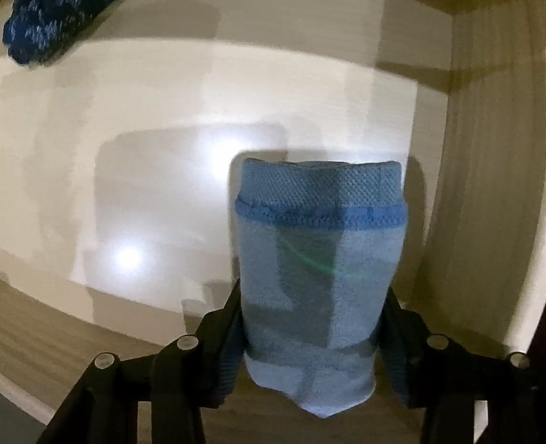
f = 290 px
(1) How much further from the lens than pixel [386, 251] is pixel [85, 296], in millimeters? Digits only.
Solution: 51
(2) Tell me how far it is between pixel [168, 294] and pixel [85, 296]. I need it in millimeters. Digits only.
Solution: 52
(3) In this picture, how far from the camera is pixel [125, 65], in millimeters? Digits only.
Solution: 110
